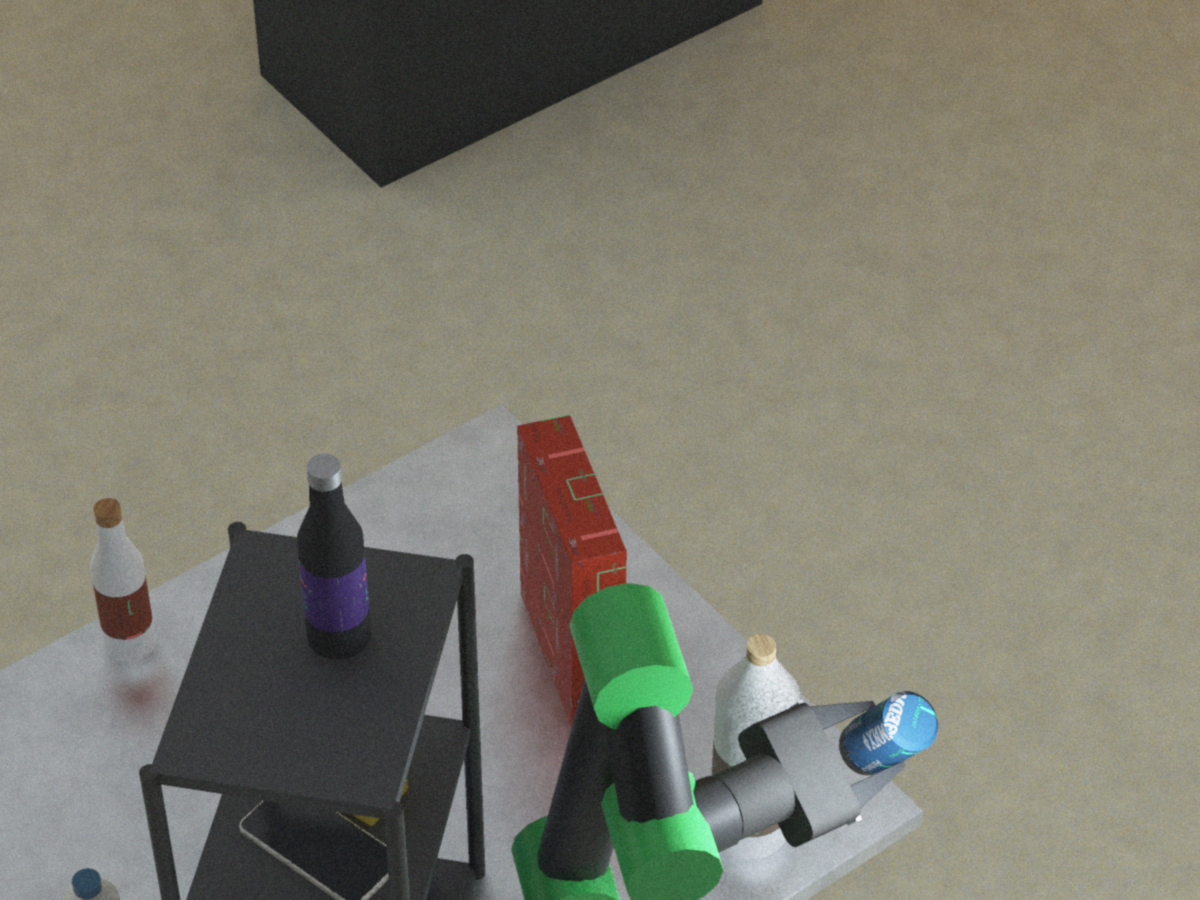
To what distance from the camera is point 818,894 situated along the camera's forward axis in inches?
159.06

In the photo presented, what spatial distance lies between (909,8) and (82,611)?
1.980 meters

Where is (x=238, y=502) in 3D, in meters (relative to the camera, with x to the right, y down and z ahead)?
(-0.558, 0.081, 4.537)

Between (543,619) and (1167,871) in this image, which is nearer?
(543,619)

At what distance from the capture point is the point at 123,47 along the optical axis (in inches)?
208.73

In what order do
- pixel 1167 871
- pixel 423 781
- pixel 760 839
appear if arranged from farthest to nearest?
pixel 1167 871 → pixel 760 839 → pixel 423 781

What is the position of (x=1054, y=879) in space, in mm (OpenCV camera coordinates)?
(628, 593, 4060)

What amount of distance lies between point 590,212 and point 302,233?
1.605 ft

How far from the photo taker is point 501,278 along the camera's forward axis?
4.888 m

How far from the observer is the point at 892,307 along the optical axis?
4.846m

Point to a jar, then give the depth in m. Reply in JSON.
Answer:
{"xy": [888, 733], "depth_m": 2.911}

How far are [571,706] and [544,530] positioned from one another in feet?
0.695

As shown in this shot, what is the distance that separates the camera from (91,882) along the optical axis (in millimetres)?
3032

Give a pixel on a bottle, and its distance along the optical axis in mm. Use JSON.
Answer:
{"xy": [120, 588], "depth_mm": 3298}

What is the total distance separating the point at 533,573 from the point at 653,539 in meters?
1.147

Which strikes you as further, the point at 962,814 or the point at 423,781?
the point at 962,814

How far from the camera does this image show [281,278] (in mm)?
4885

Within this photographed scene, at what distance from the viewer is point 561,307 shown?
190.60 inches

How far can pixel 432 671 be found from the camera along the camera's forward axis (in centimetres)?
272.5
